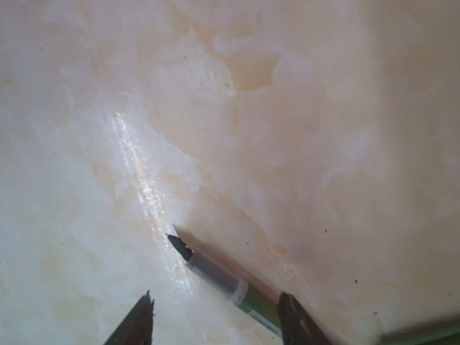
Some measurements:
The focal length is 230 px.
Input: L/R offset to the uncapped green pen located at column 218, row 276 from the tips?
Output: My estimate is 0.3 cm to the right.
Input: Along the gripper's forward direction, how far do the fingertips have left to the uncapped green pen located at column 218, row 276?
Output: 1.8 cm along the approach axis.
